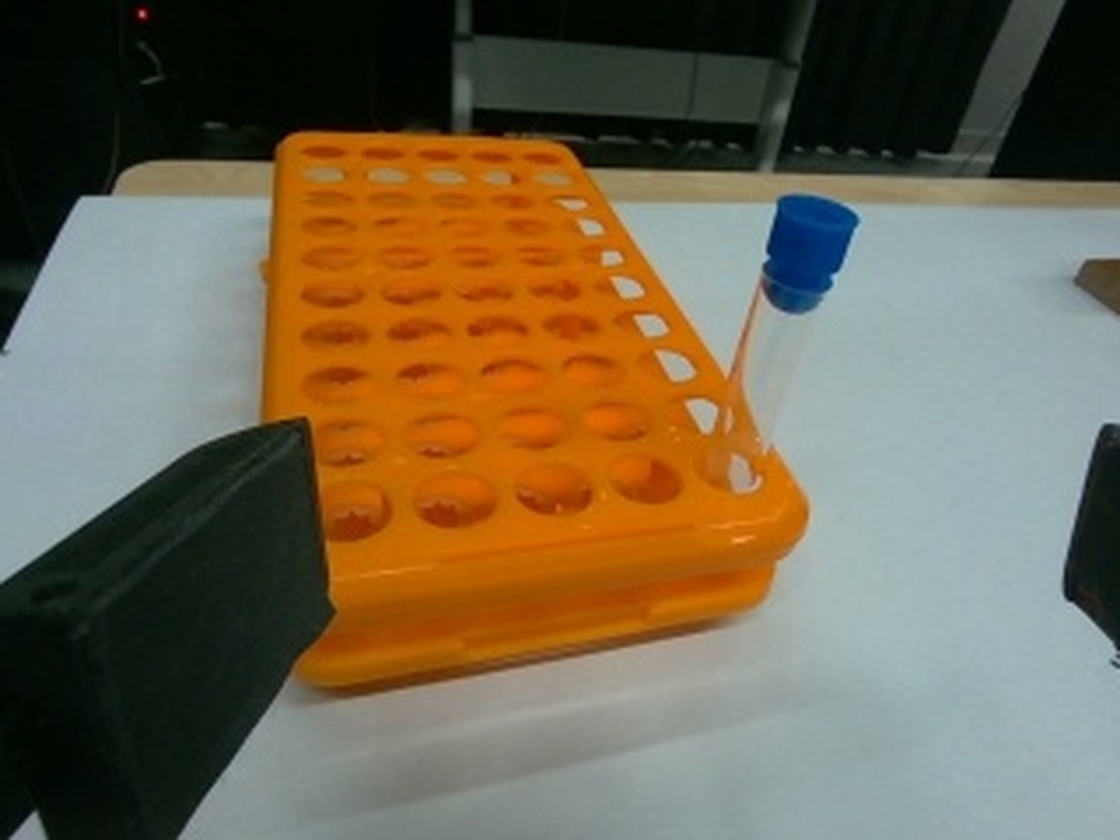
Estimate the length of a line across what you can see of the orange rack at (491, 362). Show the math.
Real size ~ 12.3 cm
Edges: (268, 418), (712, 359)
Apparent size = sqrt((712 - 268)**2 + (418 - 359)**2) = 448 px
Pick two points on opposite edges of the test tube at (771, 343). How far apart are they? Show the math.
Real size ~ 1.4 cm
Edges: (742, 333), (801, 353)
Apparent size = sqrt((801 - 742)**2 + (353 - 333)**2) = 62 px
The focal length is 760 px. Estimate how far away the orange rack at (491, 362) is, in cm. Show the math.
Distance from the camera = focal length * real size / apparent size = 760 * 12.3 / 448 = 20.9 cm
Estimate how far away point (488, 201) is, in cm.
29.2
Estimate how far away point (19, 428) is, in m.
0.231
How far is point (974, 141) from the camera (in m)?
2.677
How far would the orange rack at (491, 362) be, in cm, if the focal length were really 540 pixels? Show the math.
Distance from the camera = focal length * real size / apparent size = 540 * 12.3 / 448 = 14.8 cm
